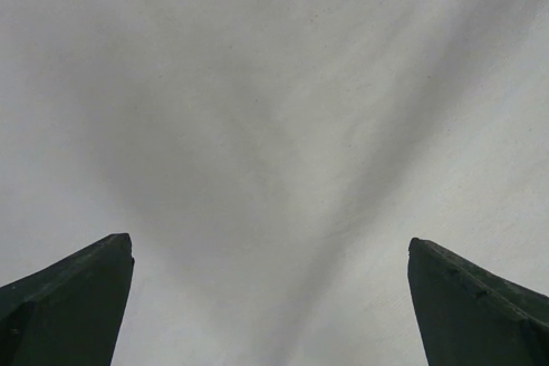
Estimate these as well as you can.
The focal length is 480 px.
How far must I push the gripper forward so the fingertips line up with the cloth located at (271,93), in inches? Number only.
3.7
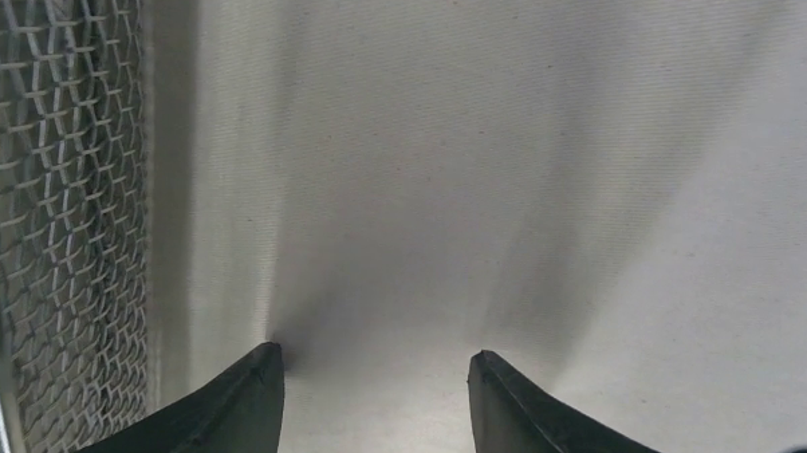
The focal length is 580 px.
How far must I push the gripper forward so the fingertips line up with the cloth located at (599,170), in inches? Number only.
0.8
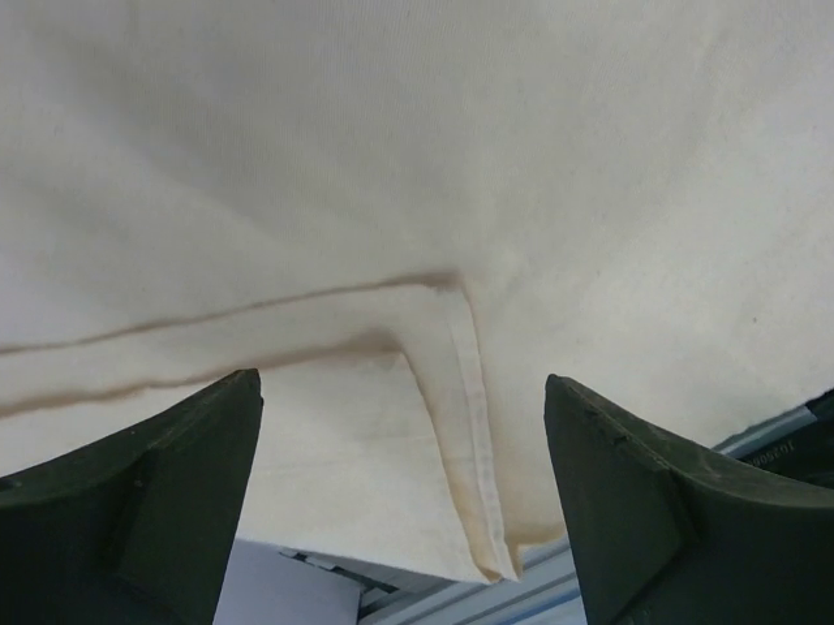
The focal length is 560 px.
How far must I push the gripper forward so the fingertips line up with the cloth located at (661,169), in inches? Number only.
2.1
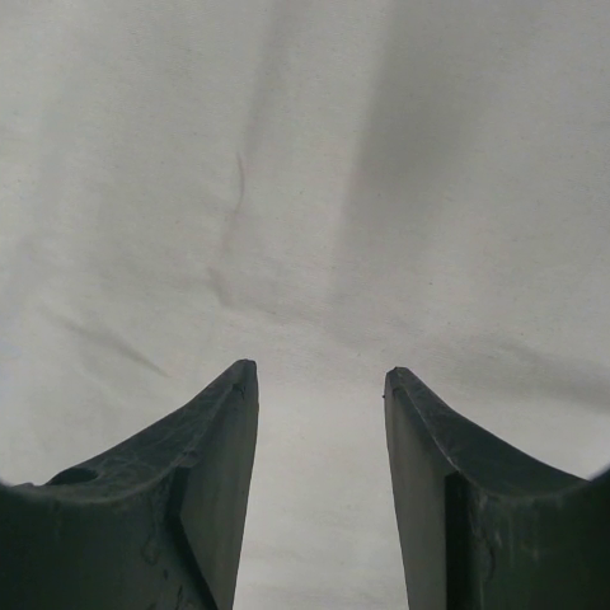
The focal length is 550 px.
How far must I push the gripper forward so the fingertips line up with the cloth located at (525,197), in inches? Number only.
3.0
